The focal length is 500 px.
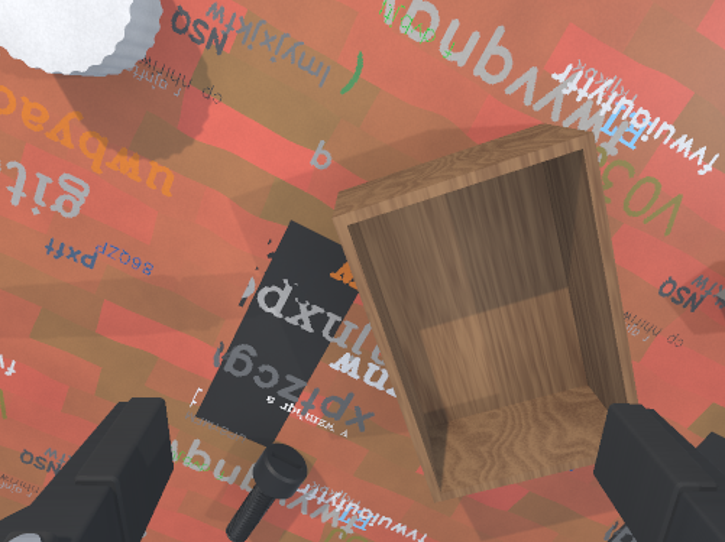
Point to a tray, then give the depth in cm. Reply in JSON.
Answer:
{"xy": [494, 305], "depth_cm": 21.0}

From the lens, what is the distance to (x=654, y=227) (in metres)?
0.202

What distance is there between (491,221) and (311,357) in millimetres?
96

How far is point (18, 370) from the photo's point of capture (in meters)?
0.224

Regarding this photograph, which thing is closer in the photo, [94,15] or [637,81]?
[94,15]

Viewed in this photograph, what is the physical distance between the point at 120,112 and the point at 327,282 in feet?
0.335

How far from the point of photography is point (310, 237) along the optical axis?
20.3cm

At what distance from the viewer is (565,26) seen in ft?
0.584

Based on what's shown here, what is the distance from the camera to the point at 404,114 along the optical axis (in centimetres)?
18.8

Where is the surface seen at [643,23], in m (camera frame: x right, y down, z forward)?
(0.097, -0.086, 0.178)

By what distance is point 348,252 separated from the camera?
15.9 centimetres

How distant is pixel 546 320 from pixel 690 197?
0.235ft

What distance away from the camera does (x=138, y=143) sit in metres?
0.191

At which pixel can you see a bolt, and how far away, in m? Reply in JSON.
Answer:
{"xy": [272, 482], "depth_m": 0.217}

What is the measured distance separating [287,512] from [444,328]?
5.05 inches

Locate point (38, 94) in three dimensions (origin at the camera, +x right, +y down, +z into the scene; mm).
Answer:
(-120, -65, 185)

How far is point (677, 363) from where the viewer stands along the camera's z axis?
8.76 inches
